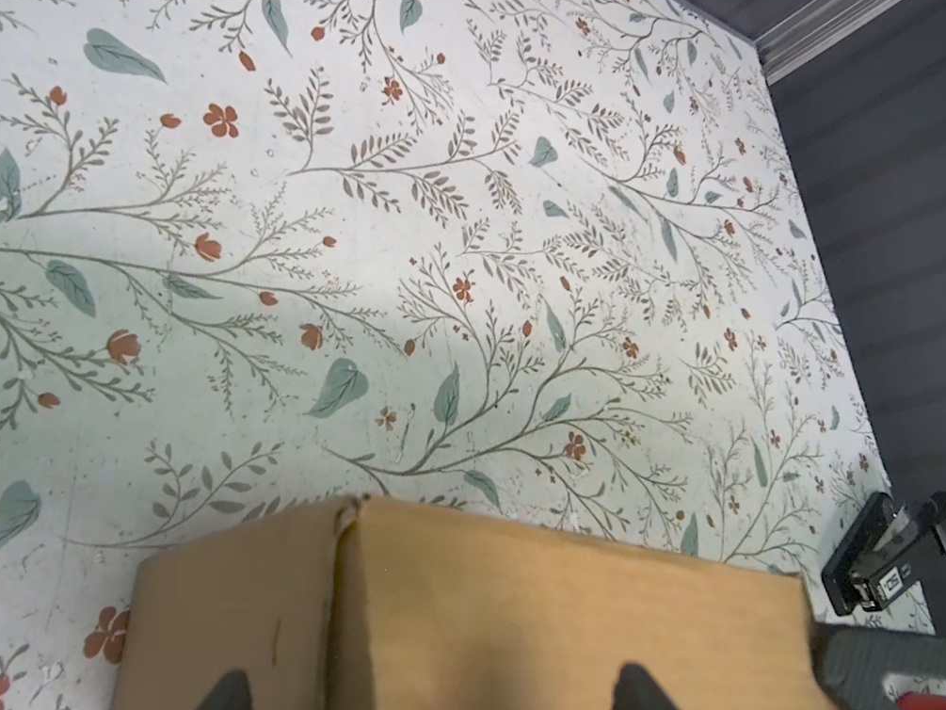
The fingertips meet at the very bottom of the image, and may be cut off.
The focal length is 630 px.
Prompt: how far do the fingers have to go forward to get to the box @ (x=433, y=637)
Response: That'd be 0.01 m.

